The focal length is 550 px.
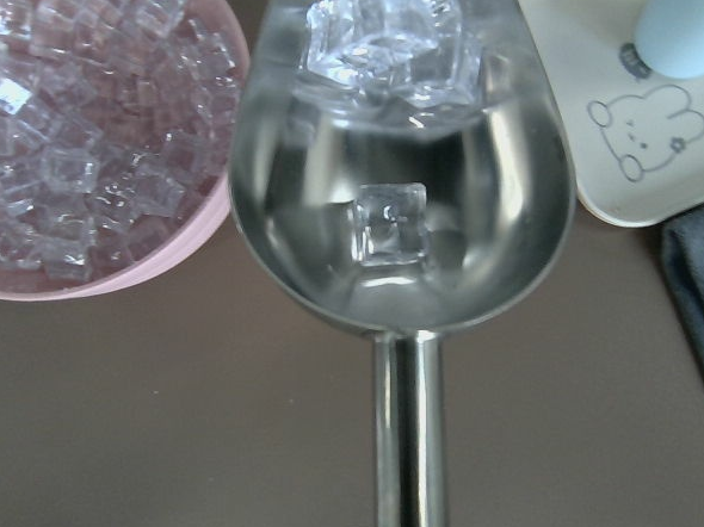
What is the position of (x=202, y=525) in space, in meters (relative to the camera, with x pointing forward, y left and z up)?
(0.321, 0.087, -0.152)

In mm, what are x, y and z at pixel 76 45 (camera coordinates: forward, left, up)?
(323, 160, 127)

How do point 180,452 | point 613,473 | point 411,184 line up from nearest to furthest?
1. point 411,184
2. point 613,473
3. point 180,452

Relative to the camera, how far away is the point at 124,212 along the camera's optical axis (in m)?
0.32

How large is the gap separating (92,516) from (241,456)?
9.5cm

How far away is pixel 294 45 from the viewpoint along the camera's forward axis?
0.645ft

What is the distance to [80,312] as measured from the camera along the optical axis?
0.35 m

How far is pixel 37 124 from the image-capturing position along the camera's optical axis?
0.32 m

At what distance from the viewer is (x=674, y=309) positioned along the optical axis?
12.75 inches

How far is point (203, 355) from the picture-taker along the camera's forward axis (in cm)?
34.1

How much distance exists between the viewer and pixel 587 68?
35.7 cm

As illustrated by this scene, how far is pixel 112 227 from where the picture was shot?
0.32 m

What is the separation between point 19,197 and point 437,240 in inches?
10.10

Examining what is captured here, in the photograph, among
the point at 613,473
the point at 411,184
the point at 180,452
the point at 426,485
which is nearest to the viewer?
the point at 426,485

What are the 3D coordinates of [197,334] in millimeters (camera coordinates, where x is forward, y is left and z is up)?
(344, 96, -44)

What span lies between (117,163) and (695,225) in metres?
0.34

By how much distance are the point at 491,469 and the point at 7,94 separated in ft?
1.14

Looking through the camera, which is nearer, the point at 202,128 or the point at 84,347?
the point at 202,128

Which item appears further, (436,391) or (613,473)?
(613,473)

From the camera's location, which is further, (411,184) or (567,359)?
(567,359)

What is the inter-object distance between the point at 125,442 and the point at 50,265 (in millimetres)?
115

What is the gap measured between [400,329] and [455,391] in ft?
0.70

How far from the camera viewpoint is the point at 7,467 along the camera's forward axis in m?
0.34
